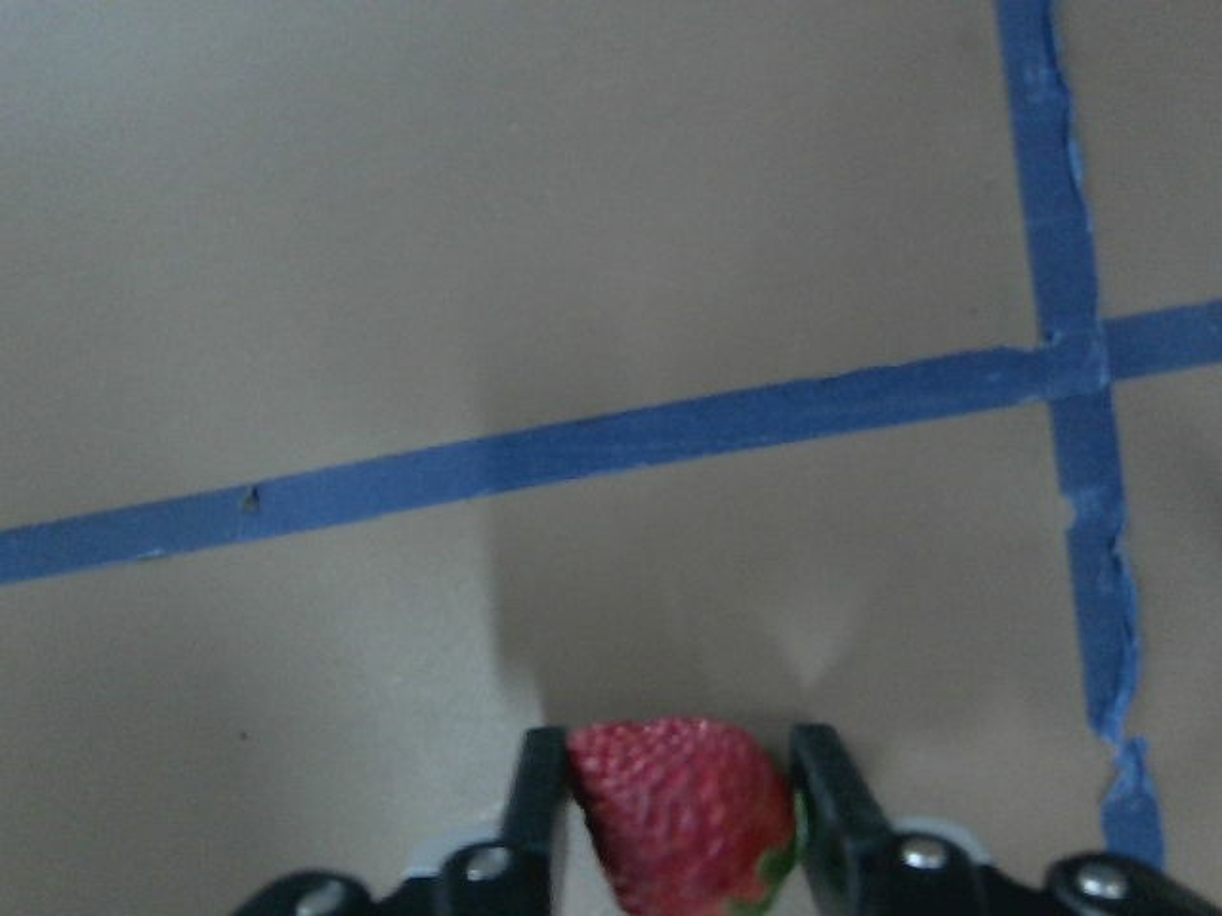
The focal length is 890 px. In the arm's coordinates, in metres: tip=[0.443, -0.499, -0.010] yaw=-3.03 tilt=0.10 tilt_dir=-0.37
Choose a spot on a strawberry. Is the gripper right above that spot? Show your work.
Strawberry: at (684, 800)
Going straight down, the gripper lands at: (681, 780)
Error right in the image: about 0.002 m
Error up in the image: about 0.008 m, after correcting for the viewing angle (in raw pixels, the point is below the landing spot)
Image right, in the arm's axes = (cos(yaw), sin(yaw)) = (cos(-3.03), sin(-3.03)) = (-0.994, -0.111)
Image up, in the arm's axes = (-sin(yaw), cos(yaw)) = (0.111, -0.994)
Move = error right * image right + error up * image up = 0.002 * (-0.994, -0.111) + 0.008 * (0.111, -0.994) = (-0.001, -0.008) m
Target = tip + move = (0.443, -0.499) + (-0.001, -0.008) = (0.442, -0.507) m
Distance to move = sqrt((-0.001)^2 + (-0.008)^2) = 0.008 m
Lined up (within 0.02 m)? 0.008 < 0.02, so yes
